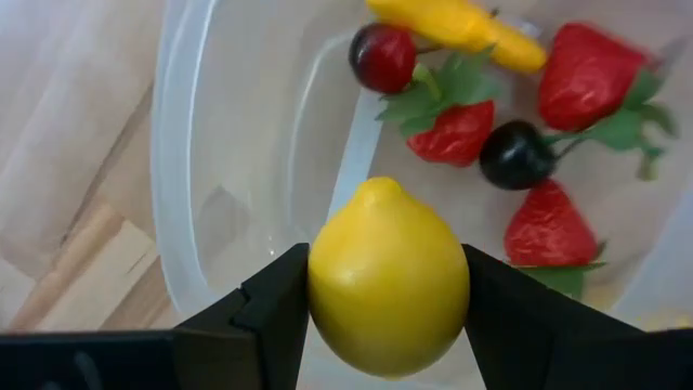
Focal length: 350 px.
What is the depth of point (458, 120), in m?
0.116
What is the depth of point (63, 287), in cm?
24.1
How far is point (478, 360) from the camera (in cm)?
8.8
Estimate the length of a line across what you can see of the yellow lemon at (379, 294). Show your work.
Real span ~ 4.3 cm
Edges: (331, 349), (444, 222)
Apparent span = sqrt((444 - 331)**2 + (349 - 222)**2) = 170 px
